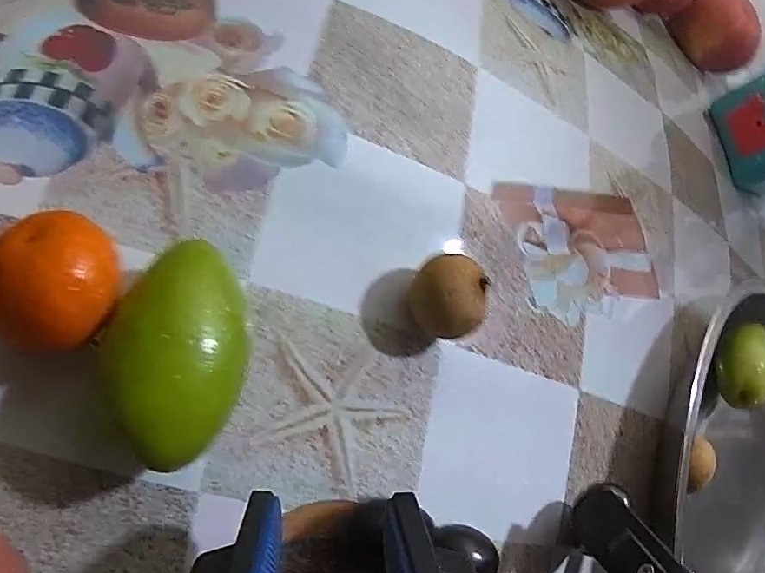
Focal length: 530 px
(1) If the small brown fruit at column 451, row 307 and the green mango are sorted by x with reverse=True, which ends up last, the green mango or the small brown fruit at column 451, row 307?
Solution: the green mango
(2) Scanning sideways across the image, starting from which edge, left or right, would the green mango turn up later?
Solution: right
